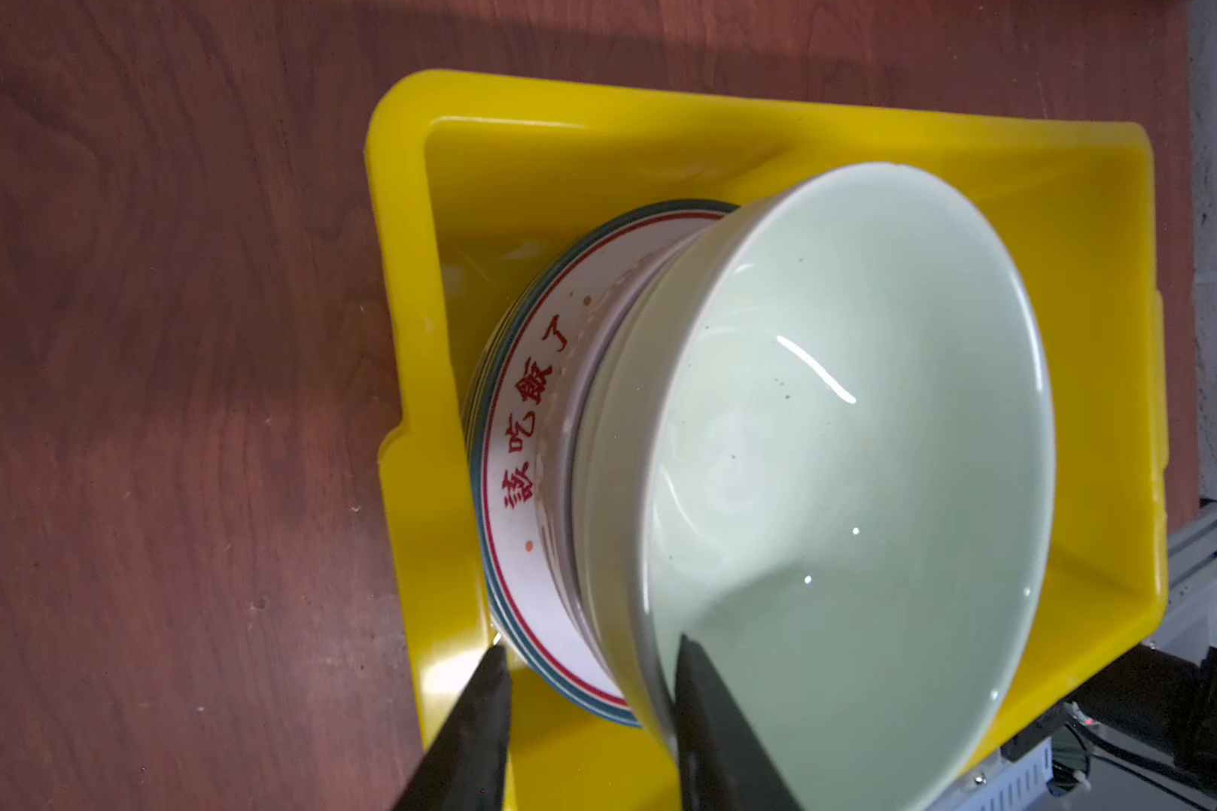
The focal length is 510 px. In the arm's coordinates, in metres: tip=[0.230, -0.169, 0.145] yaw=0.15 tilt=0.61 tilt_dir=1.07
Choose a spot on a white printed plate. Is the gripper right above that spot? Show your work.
White printed plate: pixel (518, 471)
Where the gripper would land: (491, 541)
Gap right in the picture ≈ 0.010 m
Gap up in the picture ≈ 0.021 m
Picture right, in the arm's axes = (cos(yaw), sin(yaw)) = (cos(0.15), sin(0.15)) = (0.989, 0.149)
Picture up, in the arm's axes = (-sin(yaw), cos(yaw)) = (-0.149, 0.989)
Move = gap right × picture right + gap up × picture up = 0.010 × (0.989, 0.149) + 0.021 × (-0.149, 0.989) = (0.007, 0.022) m
Target = tip + move = (0.230, -0.169) + (0.007, 0.022) = (0.237, -0.147) m
Distance to move = √(0.007² + 0.022²) = 0.023 m
Lined up (within 0.02 m)? 0.023 ≥ 0.02, so no
